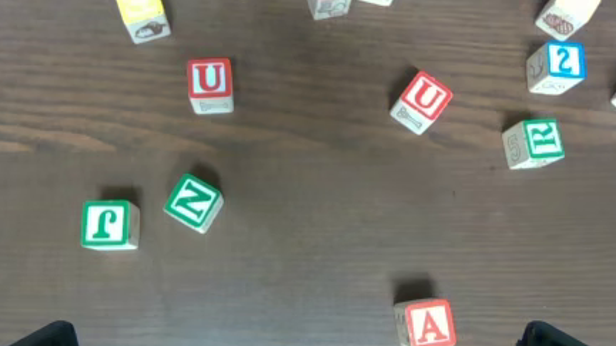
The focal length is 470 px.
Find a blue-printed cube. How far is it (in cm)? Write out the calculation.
Pixel: (555, 64)
Opposite edges: (556, 42), (556, 94)
Apparent size = 94 − 42 = 52 px
Actual size ≈ 4.1 cm
Distance from the camera = focal length × actual size / apparent size = 470 × 4.1 / 52 = 37.1 cm
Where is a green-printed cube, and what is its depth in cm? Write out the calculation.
Pixel: (194, 205)
Opposite edges: (174, 191), (216, 216)
Apparent size = √((216 − 174)² + (216 − 191)²) = 49 px
Actual size ≈ 3.3 cm
Distance from the camera = focal length × actual size / apparent size = 470 × 3.3 / 49 = 31.7 cm
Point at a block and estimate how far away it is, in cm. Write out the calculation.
Pixel: (425, 98)
Opposite edges: (405, 125), (438, 81)
Apparent size = √((438 − 405)² + (125 − 81)²) = 55 px
Actual size ≈ 3.9 cm
Distance from the camera = focal length × actual size / apparent size = 470 × 3.9 / 55 = 33.3 cm
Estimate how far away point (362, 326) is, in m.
0.33
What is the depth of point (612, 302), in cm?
34.7
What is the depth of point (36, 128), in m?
0.34
